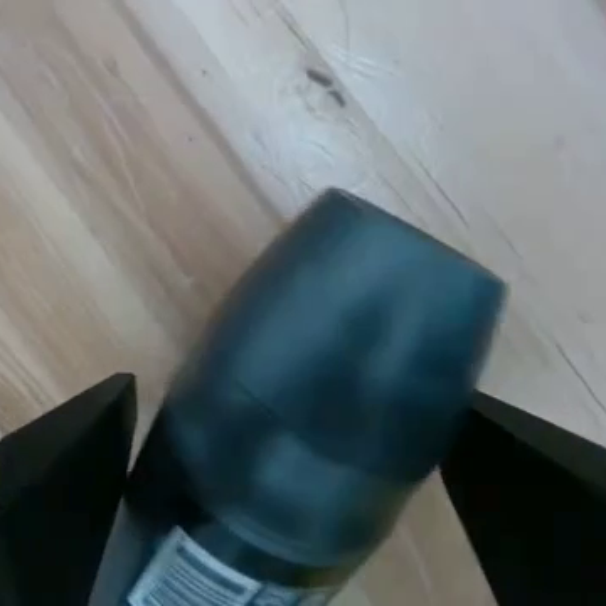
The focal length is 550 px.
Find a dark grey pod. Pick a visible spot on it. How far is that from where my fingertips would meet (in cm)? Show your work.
Where the fingertips would meet: at (284, 398), depth ≈ 10.9 cm
Dark grey pod: at (324, 413), depth ≈ 7.8 cm
Ahead = object depth − fingertip depth = 7.8 − 10.9 = -3.1 cm
Right of the fingertips ≈ 0.3 cm
Down from the fingertips ≈ -0.3 cm
Distance = √(ahead² + right² + down²) = √((-3.1)² + 0.3² + (-0.3)²) = 3.1 cm
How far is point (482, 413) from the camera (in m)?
0.087
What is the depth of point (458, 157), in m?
0.113
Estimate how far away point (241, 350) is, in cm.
8.3
